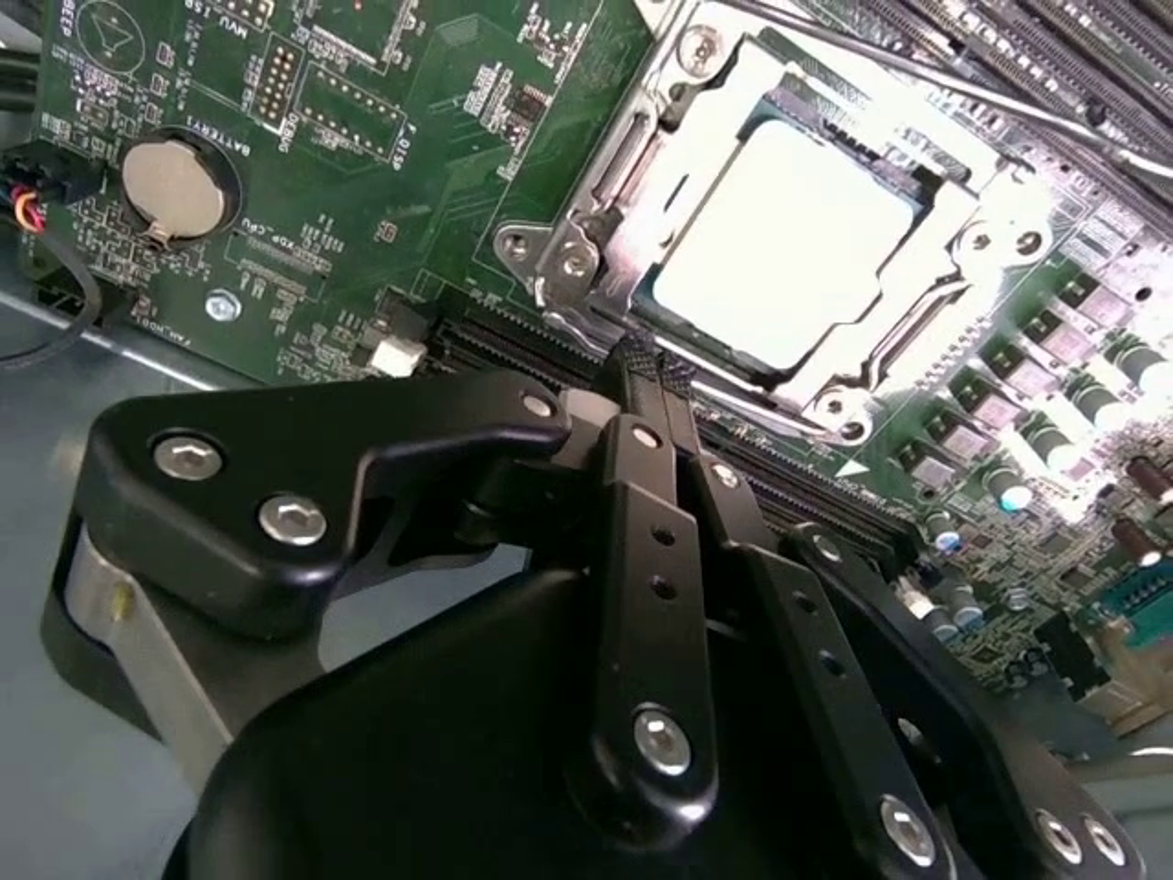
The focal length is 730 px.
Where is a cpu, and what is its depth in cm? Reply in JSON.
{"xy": [789, 228], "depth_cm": 14.5}
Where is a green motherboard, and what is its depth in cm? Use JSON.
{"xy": [369, 129], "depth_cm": 14.4}
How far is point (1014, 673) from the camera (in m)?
0.23
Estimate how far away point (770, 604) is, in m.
0.09
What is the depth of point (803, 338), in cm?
15.9
